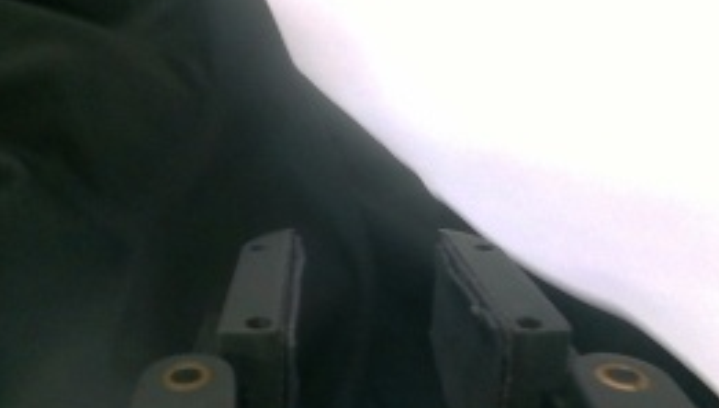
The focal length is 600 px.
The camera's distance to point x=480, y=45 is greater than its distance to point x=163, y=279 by 6.2 centimeters.
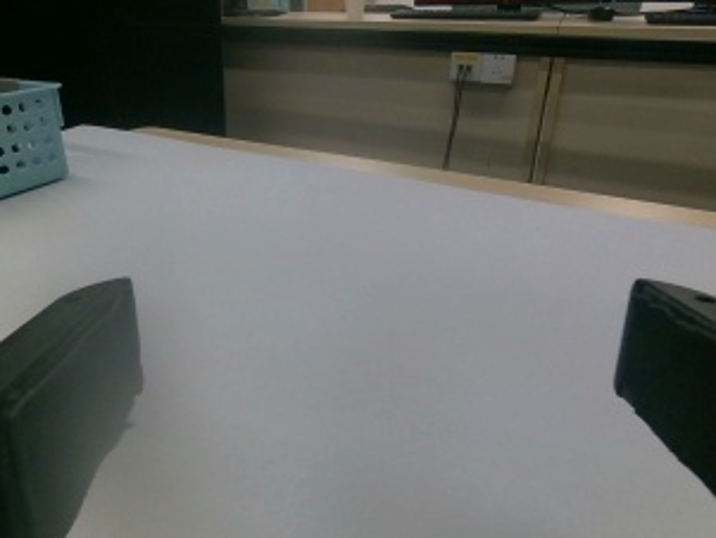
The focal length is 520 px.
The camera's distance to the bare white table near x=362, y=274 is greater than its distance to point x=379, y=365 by 7.5 centimeters.
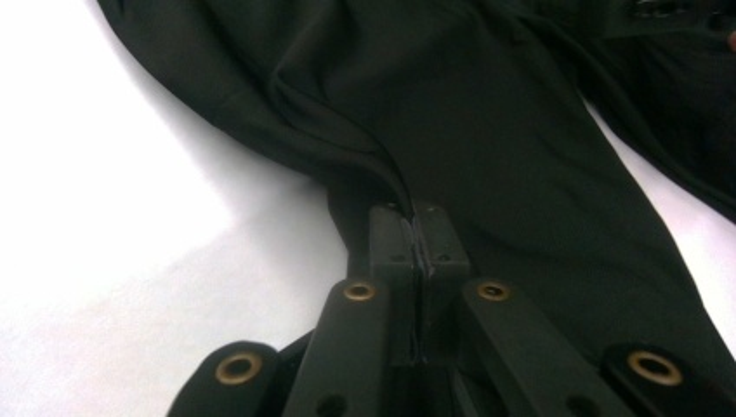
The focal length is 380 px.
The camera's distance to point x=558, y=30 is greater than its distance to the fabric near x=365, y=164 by 9.2 centimeters.
